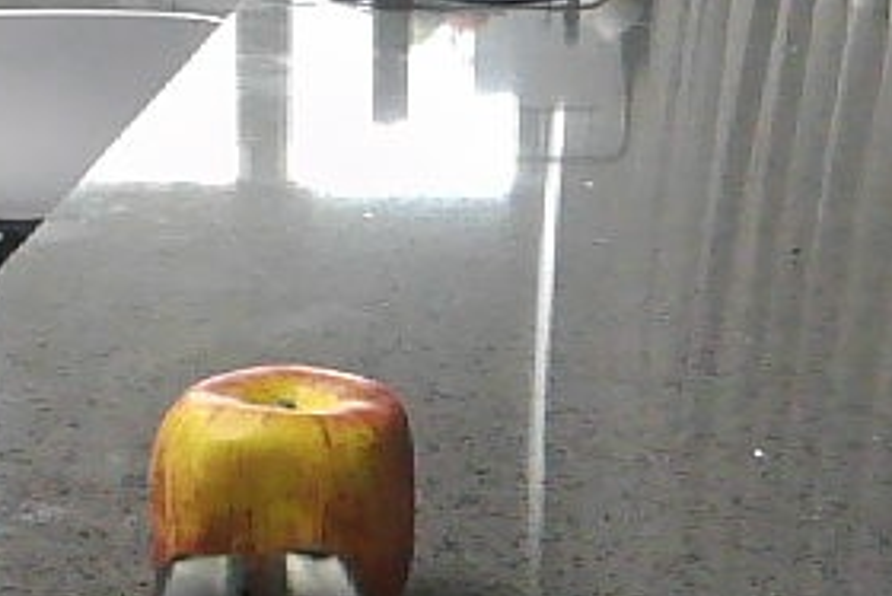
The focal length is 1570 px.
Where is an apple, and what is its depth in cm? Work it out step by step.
Pixel: (288, 479)
Opposite edges: (151, 449), (416, 502)
Size in the image = sqrt((416 - 151)^2 + (502 - 449)^2) = 270 px
Real size: about 6.5 cm
Depth = focal length * real size / size in the image = 1570 * 6.5 / 270 = 37.8 cm
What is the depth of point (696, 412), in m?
0.542
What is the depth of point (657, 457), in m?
0.503
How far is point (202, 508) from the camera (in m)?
0.365
